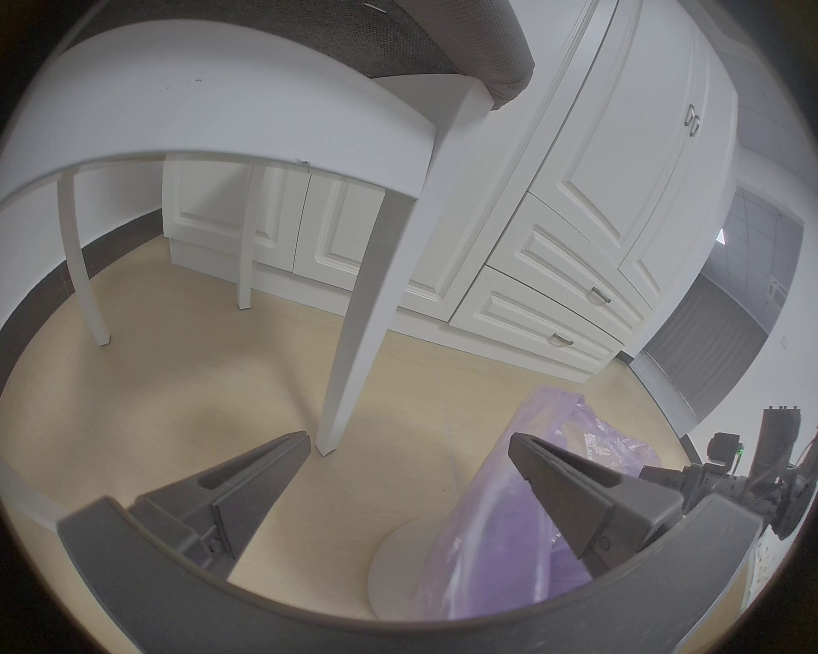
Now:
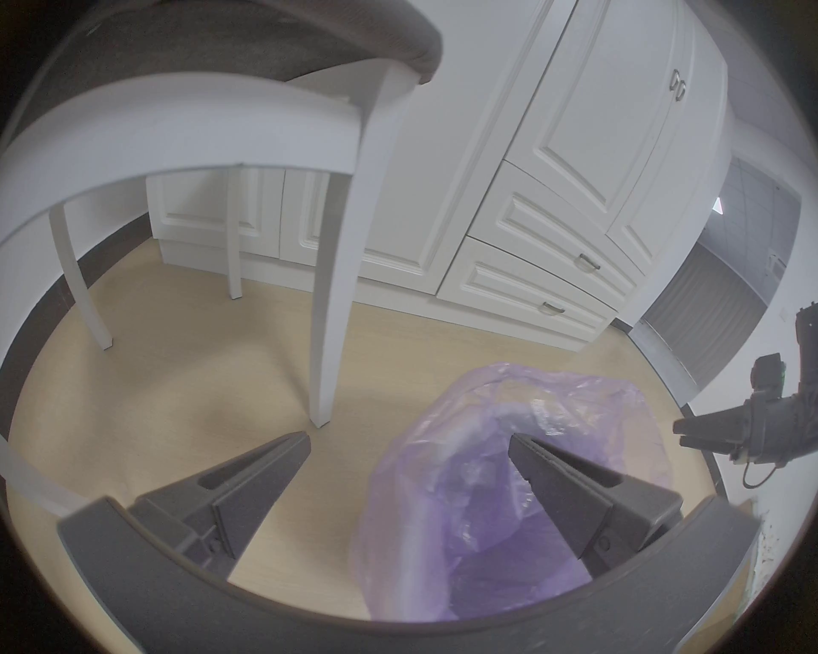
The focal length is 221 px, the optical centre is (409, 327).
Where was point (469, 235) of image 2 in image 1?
[488, 265]
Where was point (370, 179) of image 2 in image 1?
[431, 207]
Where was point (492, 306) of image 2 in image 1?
[503, 336]
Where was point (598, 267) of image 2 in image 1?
[609, 301]
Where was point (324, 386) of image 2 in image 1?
[340, 417]
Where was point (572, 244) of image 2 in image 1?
[586, 277]
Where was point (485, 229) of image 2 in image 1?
[504, 259]
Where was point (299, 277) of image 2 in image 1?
[311, 293]
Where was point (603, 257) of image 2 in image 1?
[614, 291]
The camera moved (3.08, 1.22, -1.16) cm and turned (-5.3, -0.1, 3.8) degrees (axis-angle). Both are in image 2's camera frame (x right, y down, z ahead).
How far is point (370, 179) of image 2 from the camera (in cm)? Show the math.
Same point in image 1: (431, 207)
Lens distortion: too large to triangulate
Depth ~ 11.6 cm
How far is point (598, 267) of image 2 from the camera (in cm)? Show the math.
Same point in image 1: (609, 301)
Lens distortion: too large to triangulate
Depth ~ 53.3 cm
